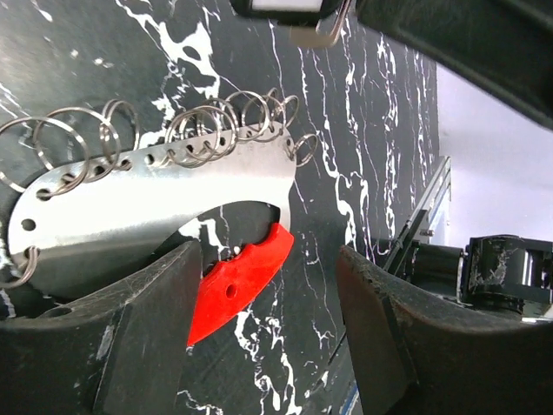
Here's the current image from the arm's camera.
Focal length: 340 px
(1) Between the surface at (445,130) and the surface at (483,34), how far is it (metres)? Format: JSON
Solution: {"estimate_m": 0.546}
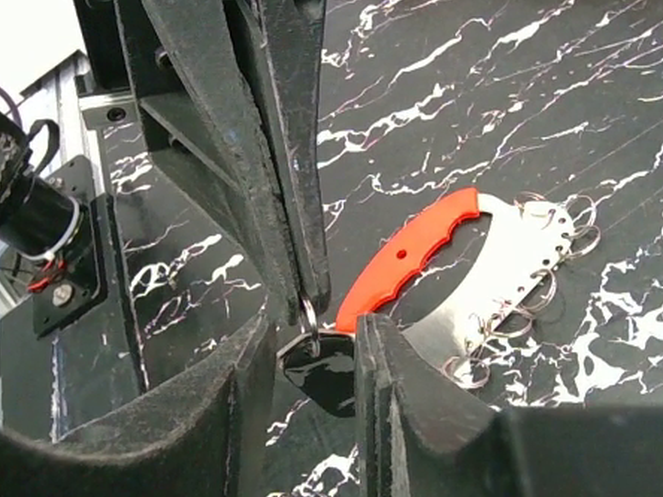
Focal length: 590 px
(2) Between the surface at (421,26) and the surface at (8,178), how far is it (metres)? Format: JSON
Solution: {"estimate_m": 0.339}
